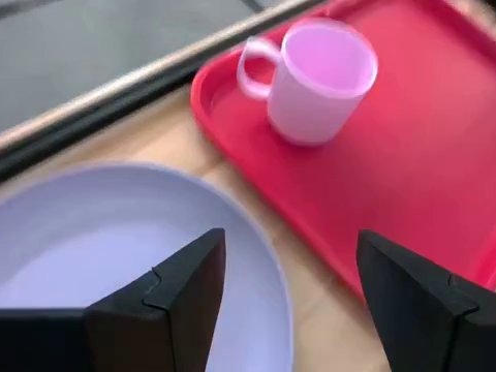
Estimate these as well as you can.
Suppose the image is mirrored so that its top and bottom trade places. Is the mug then on the left or right side?
Right
Taking max over x of the image's centre point and the mug, which would be picked, the object or the centre?
The object
